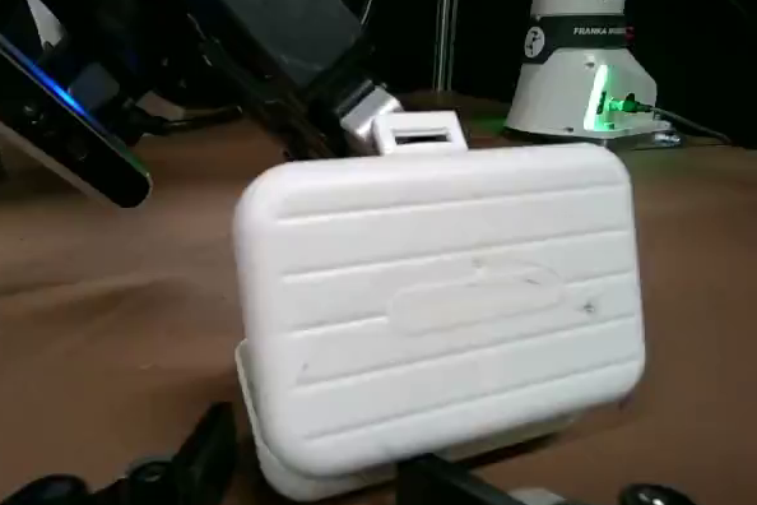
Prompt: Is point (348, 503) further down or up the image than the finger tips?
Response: down

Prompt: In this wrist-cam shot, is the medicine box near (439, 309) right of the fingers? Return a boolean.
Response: true

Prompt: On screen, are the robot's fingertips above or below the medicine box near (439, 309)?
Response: below

